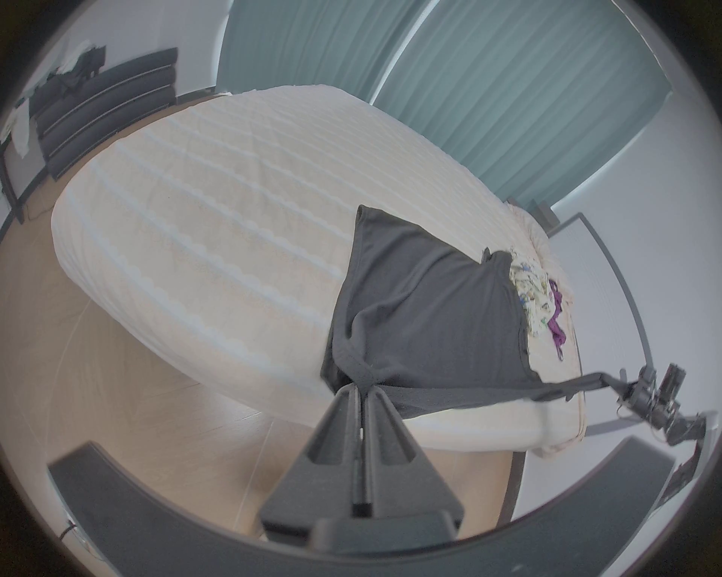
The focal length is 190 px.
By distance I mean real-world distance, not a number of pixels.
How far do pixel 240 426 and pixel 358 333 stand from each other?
52.7cm

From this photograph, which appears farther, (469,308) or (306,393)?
(469,308)

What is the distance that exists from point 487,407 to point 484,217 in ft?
2.473

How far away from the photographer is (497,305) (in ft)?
1.479

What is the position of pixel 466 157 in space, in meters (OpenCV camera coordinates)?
(0.857, -1.051, 1.267)

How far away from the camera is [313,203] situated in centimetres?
33.0

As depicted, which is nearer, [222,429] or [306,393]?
[306,393]

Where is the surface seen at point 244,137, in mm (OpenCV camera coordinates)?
(-266, -347, 338)

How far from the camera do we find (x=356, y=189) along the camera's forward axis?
40.5 centimetres

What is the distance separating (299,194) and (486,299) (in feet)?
1.591

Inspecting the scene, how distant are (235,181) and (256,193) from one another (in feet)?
0.162

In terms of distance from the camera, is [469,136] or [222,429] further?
[469,136]

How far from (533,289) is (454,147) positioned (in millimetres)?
1321

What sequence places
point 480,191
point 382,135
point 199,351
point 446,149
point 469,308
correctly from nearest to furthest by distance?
point 199,351 < point 469,308 < point 382,135 < point 480,191 < point 446,149

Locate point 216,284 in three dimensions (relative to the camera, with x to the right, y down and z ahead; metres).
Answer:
(-0.173, -0.005, 0.204)

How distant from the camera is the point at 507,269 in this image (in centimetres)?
54.9

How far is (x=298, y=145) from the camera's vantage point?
0.398m

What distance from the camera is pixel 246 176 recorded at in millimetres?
293

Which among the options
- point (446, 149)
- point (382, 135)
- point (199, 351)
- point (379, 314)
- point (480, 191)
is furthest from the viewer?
point (446, 149)

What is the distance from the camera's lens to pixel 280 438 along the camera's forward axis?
466mm

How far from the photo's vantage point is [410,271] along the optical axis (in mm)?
351

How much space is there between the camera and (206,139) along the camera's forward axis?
0.290 metres

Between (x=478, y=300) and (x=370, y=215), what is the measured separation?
1.031ft
